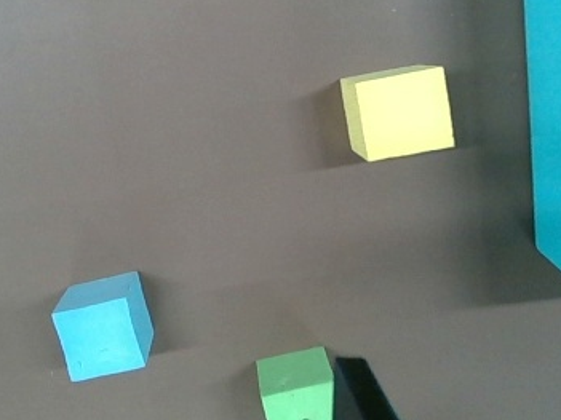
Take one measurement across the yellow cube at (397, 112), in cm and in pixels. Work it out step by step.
True span ≈ 6.3 cm
Edges: (391, 71), (405, 156)
Apparent span = √((405 − 391)² + (156 − 71)²) = 86 px
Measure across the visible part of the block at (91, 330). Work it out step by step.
True span ≈ 7.4 cm
Edges: (60, 338), (148, 316)
Apparent span = √((148 − 60)² + (338 − 316)²) = 91 px
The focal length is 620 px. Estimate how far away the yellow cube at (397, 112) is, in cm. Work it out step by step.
Distance = focal length × true span / apparent span = 620 × 6.3 / 86 = 45.4 cm
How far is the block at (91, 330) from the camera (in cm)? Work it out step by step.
Distance = focal length × true span / apparent span = 620 × 7.4 / 91 = 50.4 cm
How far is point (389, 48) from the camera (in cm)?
49.8
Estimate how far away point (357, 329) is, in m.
0.536
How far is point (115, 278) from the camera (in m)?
0.527
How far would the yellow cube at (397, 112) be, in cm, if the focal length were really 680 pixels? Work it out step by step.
Distance = focal length × true span / apparent span = 680 × 6.3 / 86 = 49.8 cm
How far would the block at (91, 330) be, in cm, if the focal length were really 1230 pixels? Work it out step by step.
Distance = focal length × true span / apparent span = 1230 × 7.4 / 91 = 100.0 cm
